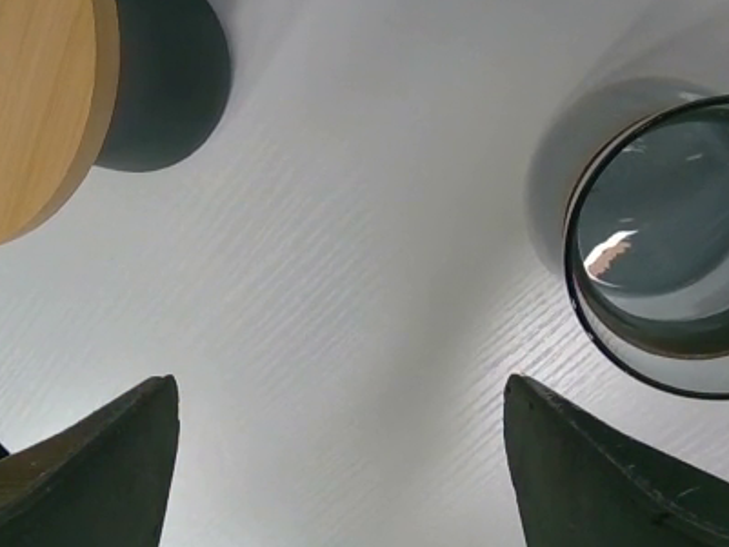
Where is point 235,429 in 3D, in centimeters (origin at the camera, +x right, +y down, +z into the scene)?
(-6.5, 7.9, 35.3)

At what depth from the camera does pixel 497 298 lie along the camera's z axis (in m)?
0.312

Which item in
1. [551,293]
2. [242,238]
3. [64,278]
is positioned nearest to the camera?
[551,293]

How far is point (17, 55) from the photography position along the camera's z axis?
18.0 cm

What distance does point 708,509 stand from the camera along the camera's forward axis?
0.077 m

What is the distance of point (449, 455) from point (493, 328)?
0.215 ft

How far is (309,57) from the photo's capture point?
1.008 ft

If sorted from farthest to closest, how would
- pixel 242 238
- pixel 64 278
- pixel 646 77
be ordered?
pixel 64 278 > pixel 242 238 > pixel 646 77

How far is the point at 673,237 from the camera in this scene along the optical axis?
0.291 metres

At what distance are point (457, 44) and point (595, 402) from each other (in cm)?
16.3

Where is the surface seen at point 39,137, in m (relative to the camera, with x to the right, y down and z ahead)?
(-0.085, -0.035, 0.184)

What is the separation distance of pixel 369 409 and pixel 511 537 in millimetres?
91

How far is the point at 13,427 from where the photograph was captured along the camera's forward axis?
384mm

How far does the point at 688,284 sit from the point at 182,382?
0.237 meters

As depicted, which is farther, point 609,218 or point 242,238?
point 242,238

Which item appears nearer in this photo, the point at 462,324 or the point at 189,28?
the point at 189,28

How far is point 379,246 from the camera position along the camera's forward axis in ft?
1.043

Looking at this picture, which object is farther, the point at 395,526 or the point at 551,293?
the point at 395,526

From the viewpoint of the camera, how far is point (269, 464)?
353mm

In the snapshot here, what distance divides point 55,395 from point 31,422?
2.5 centimetres

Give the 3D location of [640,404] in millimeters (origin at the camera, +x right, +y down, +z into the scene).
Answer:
(119, 57, 307)

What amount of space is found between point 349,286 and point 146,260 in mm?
102

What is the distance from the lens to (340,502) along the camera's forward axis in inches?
13.75
